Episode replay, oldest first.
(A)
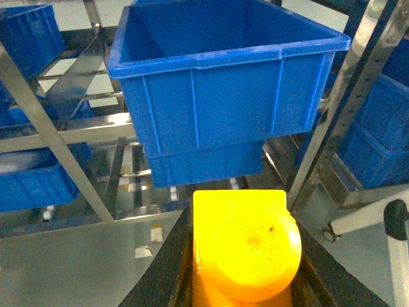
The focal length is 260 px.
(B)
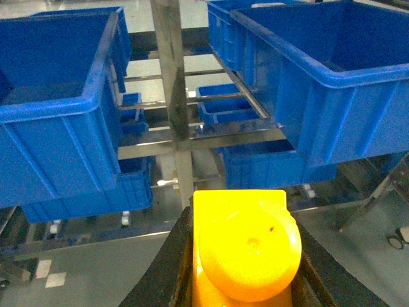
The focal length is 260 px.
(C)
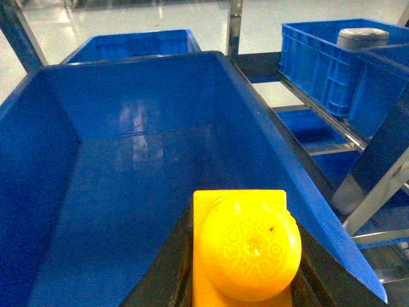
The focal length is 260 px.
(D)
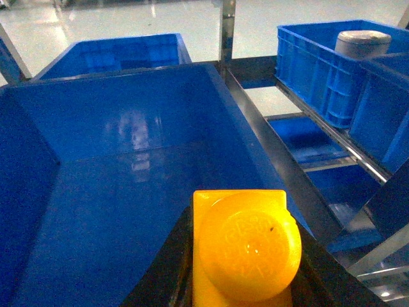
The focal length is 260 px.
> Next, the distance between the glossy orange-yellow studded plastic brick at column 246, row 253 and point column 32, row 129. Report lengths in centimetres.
52.0
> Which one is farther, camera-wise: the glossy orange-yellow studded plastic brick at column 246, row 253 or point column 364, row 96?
point column 364, row 96
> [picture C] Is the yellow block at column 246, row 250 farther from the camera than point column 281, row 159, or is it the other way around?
point column 281, row 159
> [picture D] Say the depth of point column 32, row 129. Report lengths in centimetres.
45.7
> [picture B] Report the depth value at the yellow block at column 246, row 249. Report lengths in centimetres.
6.8
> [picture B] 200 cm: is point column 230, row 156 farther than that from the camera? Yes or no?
no
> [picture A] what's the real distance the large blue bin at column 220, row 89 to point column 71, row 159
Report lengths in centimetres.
43.9
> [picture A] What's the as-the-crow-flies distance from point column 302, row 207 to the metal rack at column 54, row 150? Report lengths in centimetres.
96.8
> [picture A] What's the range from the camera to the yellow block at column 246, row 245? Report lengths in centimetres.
6.8
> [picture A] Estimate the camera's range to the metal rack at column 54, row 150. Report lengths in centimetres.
59.1
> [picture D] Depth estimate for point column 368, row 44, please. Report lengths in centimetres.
71.8
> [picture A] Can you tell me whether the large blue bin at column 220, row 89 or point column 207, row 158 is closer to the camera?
large blue bin at column 220, row 89
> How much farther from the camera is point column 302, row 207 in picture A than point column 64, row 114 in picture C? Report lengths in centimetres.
60.7
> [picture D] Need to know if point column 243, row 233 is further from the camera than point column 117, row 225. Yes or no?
no
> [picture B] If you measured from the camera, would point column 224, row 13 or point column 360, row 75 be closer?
point column 360, row 75
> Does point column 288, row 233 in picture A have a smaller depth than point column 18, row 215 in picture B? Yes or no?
yes
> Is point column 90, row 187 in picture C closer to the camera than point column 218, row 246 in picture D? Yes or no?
no
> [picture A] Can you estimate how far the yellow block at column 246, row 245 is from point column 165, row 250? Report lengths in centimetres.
2.1
